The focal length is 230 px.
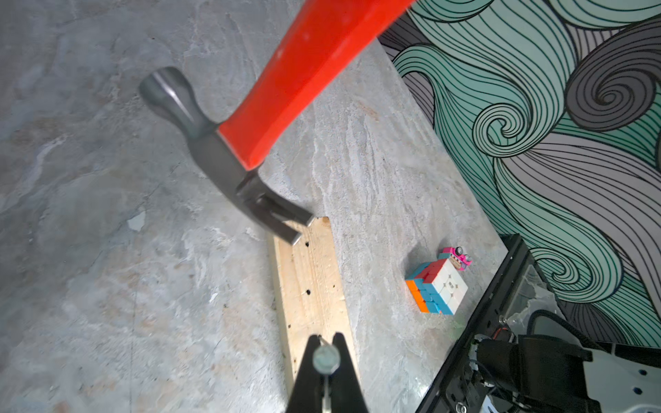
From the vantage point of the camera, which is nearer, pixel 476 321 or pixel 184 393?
pixel 184 393

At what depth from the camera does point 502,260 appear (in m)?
0.509

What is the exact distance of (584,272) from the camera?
503 mm

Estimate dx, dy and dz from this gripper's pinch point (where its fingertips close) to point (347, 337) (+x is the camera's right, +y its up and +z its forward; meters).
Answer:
(0.025, -0.091, 0.182)

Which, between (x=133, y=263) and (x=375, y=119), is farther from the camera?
(x=375, y=119)

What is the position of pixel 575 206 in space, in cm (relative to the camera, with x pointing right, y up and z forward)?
(50.8, 0.9, 47.0)

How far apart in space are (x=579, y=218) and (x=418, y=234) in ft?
1.164

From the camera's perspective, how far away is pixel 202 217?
282 millimetres

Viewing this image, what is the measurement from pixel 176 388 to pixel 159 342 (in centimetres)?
4.5

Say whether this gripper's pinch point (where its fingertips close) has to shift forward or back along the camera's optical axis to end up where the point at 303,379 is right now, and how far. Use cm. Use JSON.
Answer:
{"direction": "back", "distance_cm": 2.5}

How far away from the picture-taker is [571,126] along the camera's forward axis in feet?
1.390

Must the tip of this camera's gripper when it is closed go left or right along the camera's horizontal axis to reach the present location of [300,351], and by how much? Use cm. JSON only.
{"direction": "left", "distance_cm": 2.7}

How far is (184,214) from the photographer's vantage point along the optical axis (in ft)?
0.903

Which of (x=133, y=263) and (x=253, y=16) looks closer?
(x=133, y=263)

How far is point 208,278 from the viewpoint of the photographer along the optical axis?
26.8 centimetres

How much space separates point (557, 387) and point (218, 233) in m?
0.447

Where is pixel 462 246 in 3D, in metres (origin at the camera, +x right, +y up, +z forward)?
(0.275, -0.068, 0.467)

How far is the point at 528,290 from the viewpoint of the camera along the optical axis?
1.651 ft

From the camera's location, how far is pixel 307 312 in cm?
26.5

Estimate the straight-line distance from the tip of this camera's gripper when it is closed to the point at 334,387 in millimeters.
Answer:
27

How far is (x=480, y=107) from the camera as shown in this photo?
1.667 ft

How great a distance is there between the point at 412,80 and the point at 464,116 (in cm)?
15.4

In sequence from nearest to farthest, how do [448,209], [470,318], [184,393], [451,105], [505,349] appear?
[184,393], [505,349], [470,318], [448,209], [451,105]

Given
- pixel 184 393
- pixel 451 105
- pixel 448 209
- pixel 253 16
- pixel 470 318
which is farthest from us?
pixel 451 105

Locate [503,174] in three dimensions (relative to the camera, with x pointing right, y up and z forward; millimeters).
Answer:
(409, 78, 534)

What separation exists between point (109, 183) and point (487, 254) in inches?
25.09

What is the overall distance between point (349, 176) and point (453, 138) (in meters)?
0.349
